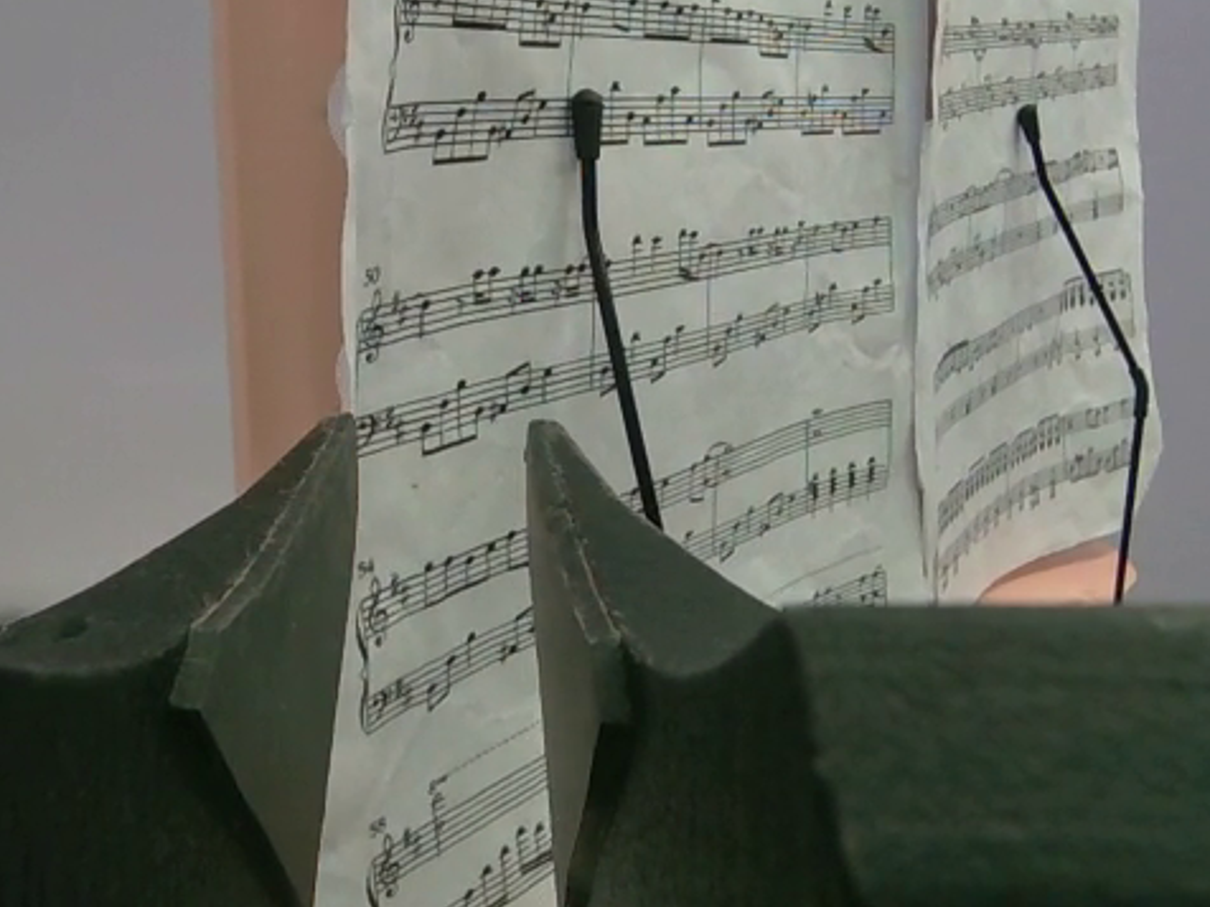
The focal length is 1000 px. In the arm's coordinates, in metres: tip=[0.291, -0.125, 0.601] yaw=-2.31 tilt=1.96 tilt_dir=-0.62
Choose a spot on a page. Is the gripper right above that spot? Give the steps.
Page: at (1023, 377)
Spot straight below the gripper: (341, 760)
Gap right in the image: about 0.243 m
Gap up in the image: about 0.216 m
Image right, in the arm's axes = (cos(yaw), sin(yaw)) = (cos(-2.31), sin(-2.31)) = (-0.674, -0.739)
Image up, in the arm's axes = (-sin(yaw), cos(yaw)) = (0.739, -0.674)
Move = gap right * image right + gap up * image up = 0.243 * (-0.674, -0.739) + 0.216 * (0.739, -0.674) = (-0.004, -0.325) m
Target = tip + move = (0.291, -0.125) + (-0.004, -0.325) = (0.287, -0.450) m
Length of the move = sqrt((-0.004)^2 + (-0.325)^2) = 0.325 m
Lined up (within 0.02 m)? 0.325 >= 0.02, so no
